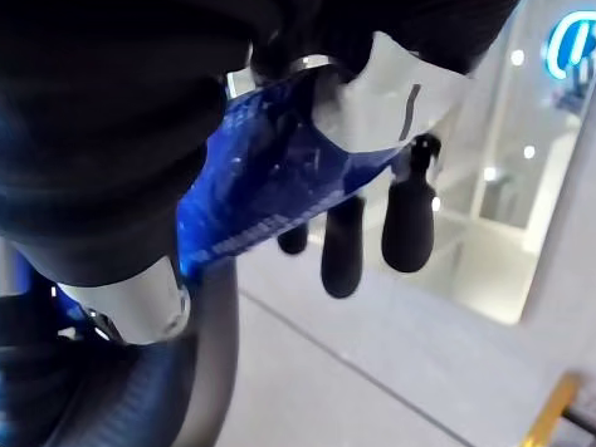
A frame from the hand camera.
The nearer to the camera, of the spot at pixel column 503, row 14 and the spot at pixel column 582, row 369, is the spot at pixel column 503, row 14.
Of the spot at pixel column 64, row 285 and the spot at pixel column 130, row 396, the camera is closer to the spot at pixel column 64, row 285.
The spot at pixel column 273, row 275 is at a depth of 72 centimeters.
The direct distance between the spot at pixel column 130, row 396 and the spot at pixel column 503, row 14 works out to 18 centimeters.
